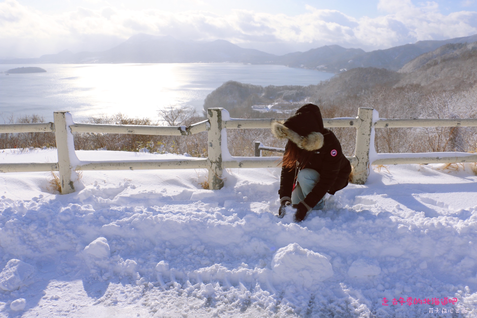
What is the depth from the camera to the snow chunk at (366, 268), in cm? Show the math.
Opposite edges: (347, 272), (380, 268)
Actual size across the line of sight ≈ 26.9 cm
Size in the image = sqrt((380 - 347)^2 + (272 - 268)^2) = 33 px
Focal length ≈ 290 px
Depth = focal length * actual size / size in the image = 290 * 26.9 / 33 = 236.4 cm
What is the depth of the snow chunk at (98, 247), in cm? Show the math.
Opposite edges: (83, 250), (110, 250)
Actual size across the line of sight ≈ 23.0 cm
Size in the image = 110 - 83 = 27 px
Depth = focal length * actual size / size in the image = 290 * 23.0 / 27 = 247.0 cm
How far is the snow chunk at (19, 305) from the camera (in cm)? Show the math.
Opposite edges: (9, 304), (26, 304)
Actual size across the line of sight ≈ 11.6 cm
Size in the image = 26 - 9 = 17 px
Depth = focal length * actual size / size in the image = 290 * 11.6 / 17 = 197.9 cm
